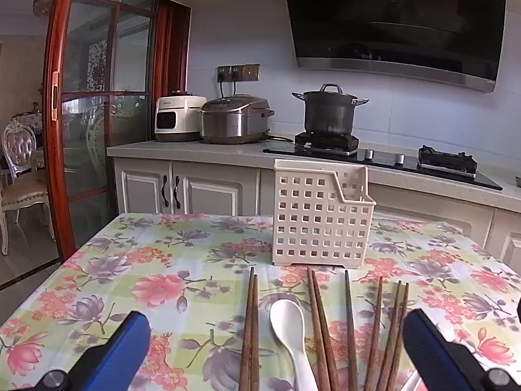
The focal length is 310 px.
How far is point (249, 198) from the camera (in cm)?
103.5
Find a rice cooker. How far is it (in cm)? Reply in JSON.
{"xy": [177, 122], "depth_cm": 130.1}
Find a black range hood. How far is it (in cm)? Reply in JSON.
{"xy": [411, 5], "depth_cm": 86.5}
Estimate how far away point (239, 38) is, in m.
1.42
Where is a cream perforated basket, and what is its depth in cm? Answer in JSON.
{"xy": [323, 202], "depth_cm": 42.2}
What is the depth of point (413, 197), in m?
0.81
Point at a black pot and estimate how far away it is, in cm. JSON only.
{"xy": [328, 111], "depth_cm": 103.8}
